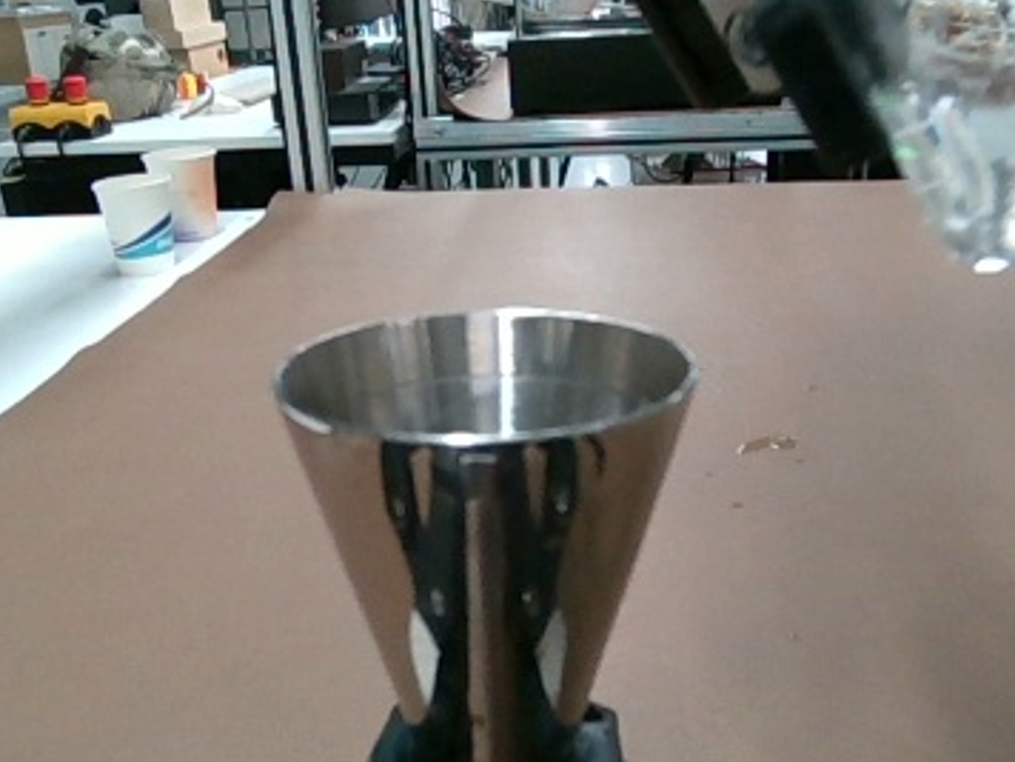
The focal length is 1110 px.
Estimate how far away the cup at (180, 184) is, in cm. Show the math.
Actual size ≈ 9.0 cm
Opposite edges: (179, 148), (183, 240)
Size in pixels = √((183 - 179)² + (240 - 148)²) = 92 px
Depth = focal length · actual size / size in pixels = 1110 · 9.0 / 92 = 108.6 cm
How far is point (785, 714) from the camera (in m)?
0.39
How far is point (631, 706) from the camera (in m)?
0.40
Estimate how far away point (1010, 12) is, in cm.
20.5
